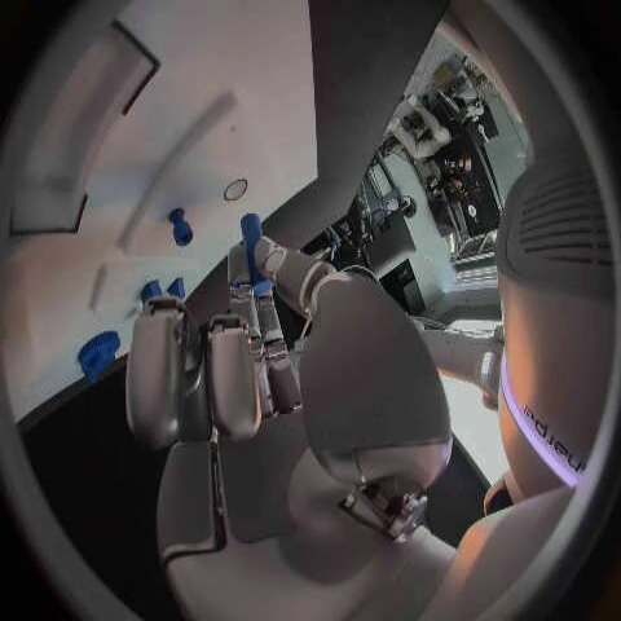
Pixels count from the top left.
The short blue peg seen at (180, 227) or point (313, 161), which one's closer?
The short blue peg seen at (180, 227) sits closer.
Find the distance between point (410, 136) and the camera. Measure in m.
Point (410, 136) sits about 1.562 meters away.
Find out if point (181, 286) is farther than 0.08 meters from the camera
Yep
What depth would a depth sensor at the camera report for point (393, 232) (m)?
Close to 1.339 meters.
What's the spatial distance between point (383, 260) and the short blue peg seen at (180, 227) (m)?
I get 1.563 meters.
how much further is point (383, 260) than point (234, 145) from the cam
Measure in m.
1.330 meters behind.
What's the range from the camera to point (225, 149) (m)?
The camera is 0.087 meters from point (225, 149).
